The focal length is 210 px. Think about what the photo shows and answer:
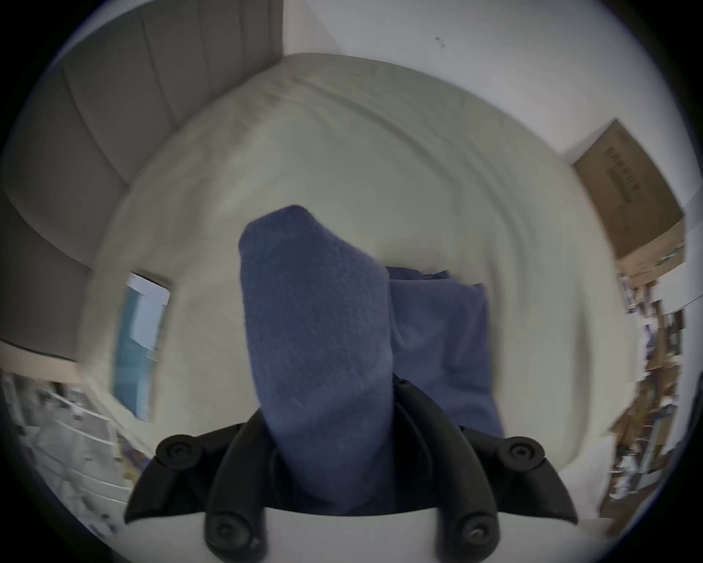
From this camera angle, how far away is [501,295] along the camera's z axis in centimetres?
21.7

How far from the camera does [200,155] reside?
0.236 meters

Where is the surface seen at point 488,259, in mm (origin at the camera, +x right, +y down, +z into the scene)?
(177, -29, 230)

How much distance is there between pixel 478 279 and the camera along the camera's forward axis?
0.219 metres

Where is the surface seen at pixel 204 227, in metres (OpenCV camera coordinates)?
(-0.173, -0.065, 0.200)

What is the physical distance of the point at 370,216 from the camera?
0.226 metres

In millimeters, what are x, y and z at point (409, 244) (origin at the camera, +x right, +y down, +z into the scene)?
(63, -42, 221)

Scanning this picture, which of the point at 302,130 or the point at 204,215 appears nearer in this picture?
the point at 204,215

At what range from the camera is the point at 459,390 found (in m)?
0.174

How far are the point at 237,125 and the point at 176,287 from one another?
29.7 centimetres

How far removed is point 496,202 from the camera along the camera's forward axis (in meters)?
0.271

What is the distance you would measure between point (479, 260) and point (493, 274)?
0.027 meters

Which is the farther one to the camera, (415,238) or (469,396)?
(415,238)

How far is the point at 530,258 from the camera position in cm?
24.6

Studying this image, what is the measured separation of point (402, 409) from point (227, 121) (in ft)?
1.570

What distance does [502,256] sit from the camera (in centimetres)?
23.6

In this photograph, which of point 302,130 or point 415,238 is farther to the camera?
point 302,130

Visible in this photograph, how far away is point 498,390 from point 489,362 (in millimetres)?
41

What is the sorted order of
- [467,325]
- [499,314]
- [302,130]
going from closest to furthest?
1. [467,325]
2. [499,314]
3. [302,130]

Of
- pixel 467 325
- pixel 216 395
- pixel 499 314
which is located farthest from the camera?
pixel 499 314

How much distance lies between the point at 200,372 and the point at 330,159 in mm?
292

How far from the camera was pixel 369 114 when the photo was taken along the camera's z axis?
30.2 centimetres

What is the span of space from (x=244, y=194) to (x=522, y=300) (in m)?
0.384
